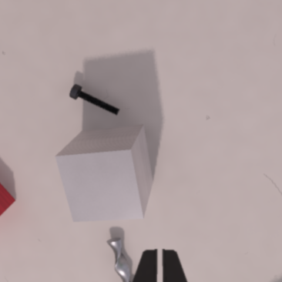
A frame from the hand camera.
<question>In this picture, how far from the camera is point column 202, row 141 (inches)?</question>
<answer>7.9 inches, roughly.</answer>
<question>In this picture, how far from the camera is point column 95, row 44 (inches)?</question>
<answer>7.4 inches, roughly.</answer>
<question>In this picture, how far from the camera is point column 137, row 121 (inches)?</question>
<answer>8.0 inches, roughly.</answer>
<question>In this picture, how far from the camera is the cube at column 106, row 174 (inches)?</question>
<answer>6.7 inches, roughly.</answer>
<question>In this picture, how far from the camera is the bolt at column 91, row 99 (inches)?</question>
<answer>7.7 inches, roughly.</answer>
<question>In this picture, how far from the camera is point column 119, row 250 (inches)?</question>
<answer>9.1 inches, roughly.</answer>
